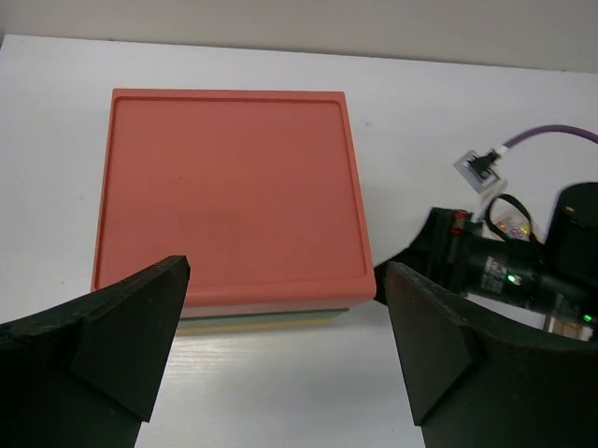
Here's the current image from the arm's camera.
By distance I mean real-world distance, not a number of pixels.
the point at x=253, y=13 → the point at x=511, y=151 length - 47.7 centimeters.
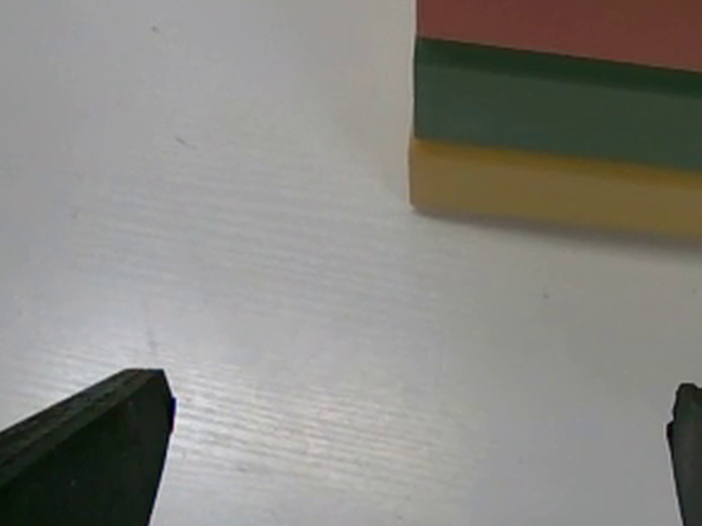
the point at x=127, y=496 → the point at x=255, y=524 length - 25.1 centimeters.
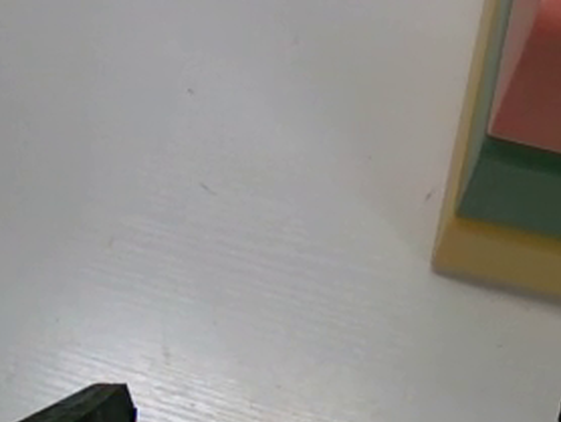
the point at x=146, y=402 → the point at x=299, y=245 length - 10.9 centimeters.
